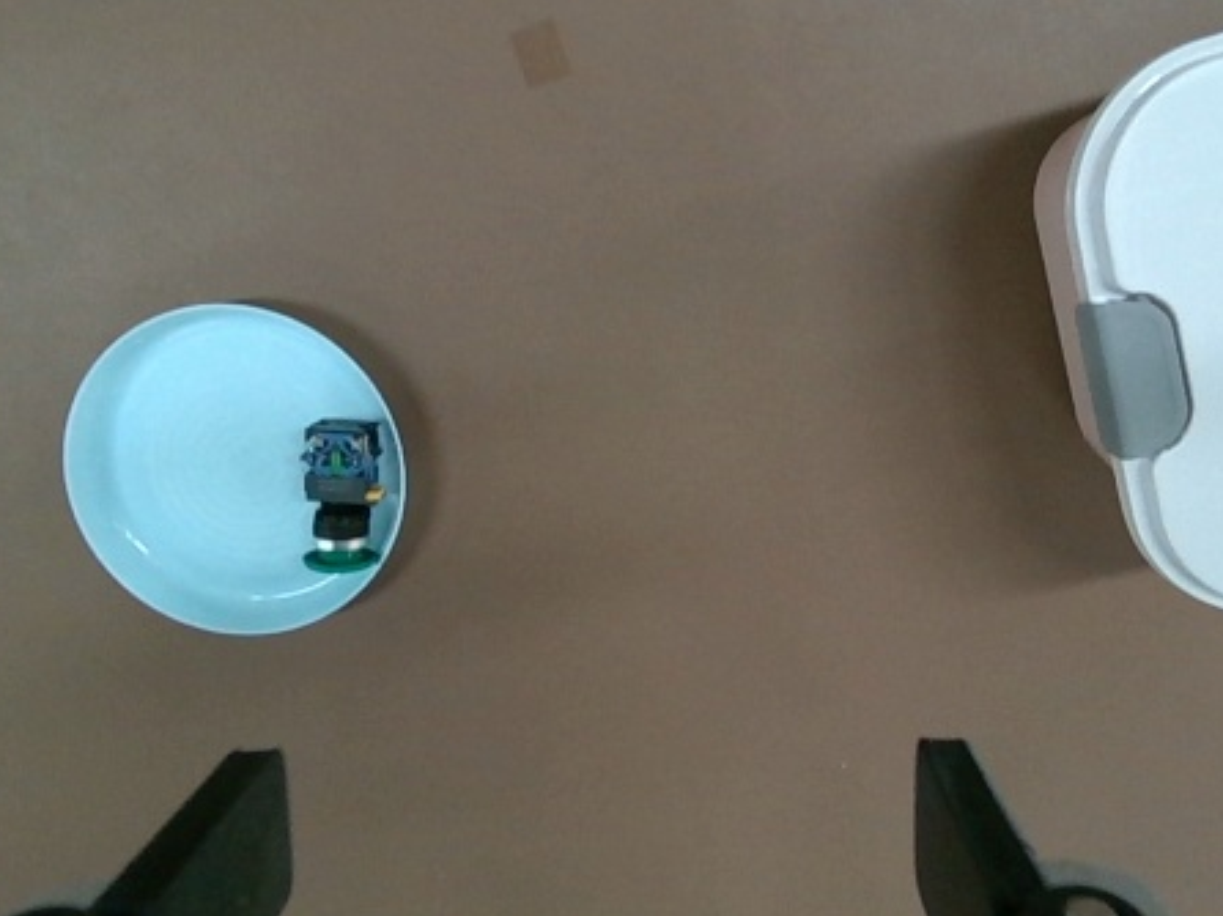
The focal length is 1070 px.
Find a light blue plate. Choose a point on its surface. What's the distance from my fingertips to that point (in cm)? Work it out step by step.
Where the fingertips would meet: at (609, 761), depth: about 16.4 cm
Light blue plate: at (193, 410), depth: about 57.5 cm
Forward = object depth - fingertip depth = 57.5 - 16.4 = 41.1 cm
Right of the fingertips: about -25.2 cm
Down from the fingertips: about -3.5 cm
Total distance = sqrt(forward^2 + right^2 + down^2) = sqrt(41.1^2 + (-25.2)^2 + (-3.5)^2) = 48.3 cm
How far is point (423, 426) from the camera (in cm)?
57.9
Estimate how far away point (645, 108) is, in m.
0.548
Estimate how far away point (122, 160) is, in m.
0.554
